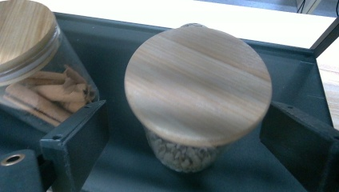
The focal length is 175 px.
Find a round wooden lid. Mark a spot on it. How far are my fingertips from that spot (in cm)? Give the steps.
Where the fingertips would meet: pixel (183, 106), depth ≈ 11.2 cm
Round wooden lid: pixel (197, 84), depth ≈ 7.6 cm
Ahead = object depth - fingertip depth = 7.6 - 11.2 = -3.6 cm
Right of the fingertips ≈ 0.4 cm
Down from the fingertips ≈ -1.2 cm
Total distance = √(ahead² + right² + down²) = √((-3.6)² + 0.4² + (-1.2)²) = 3.8 cm
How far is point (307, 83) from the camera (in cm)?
17.9
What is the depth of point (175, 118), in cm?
6.8
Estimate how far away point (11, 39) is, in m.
0.095
